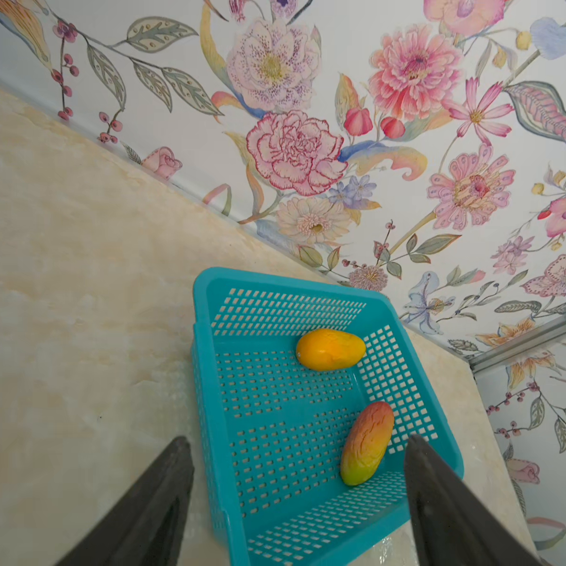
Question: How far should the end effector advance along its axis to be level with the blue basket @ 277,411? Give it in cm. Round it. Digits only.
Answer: 23

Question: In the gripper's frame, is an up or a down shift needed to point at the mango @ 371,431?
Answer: down

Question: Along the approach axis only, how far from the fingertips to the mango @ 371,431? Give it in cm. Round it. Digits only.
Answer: 23

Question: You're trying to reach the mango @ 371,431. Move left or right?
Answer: right

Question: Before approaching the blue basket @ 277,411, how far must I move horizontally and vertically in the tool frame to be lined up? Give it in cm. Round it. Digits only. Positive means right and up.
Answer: [-3, -24]

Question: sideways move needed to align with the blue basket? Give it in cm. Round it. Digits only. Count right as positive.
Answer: -3

